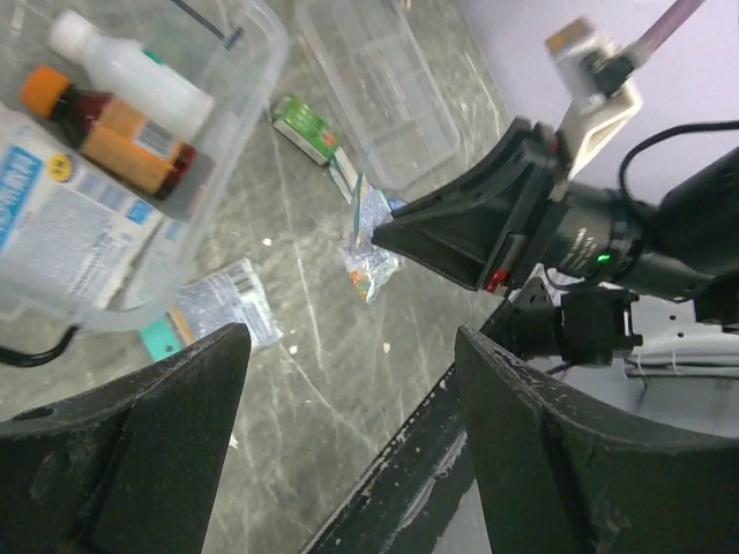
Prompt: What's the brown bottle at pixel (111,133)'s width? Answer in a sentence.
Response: The width across the brown bottle at pixel (111,133) works out to 0.043 m.

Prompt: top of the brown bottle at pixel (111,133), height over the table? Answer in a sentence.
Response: The top of the brown bottle at pixel (111,133) is 0.047 m above the table.

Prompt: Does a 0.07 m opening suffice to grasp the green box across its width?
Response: Yes

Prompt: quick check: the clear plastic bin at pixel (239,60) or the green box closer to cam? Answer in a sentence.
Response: In this photo, of the clear plastic bin at pixel (239,60) and the green box, the one closer to the camera is the clear plastic bin.

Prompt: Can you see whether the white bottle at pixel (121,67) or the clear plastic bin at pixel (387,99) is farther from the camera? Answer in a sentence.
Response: Of the two, the white bottle at pixel (121,67) and the clear plastic bin at pixel (387,99), the farther is the clear plastic bin.

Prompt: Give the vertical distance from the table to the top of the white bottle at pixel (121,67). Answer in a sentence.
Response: Measured up from the table, the highest point of the white bottle at pixel (121,67) is at 0.048 m.

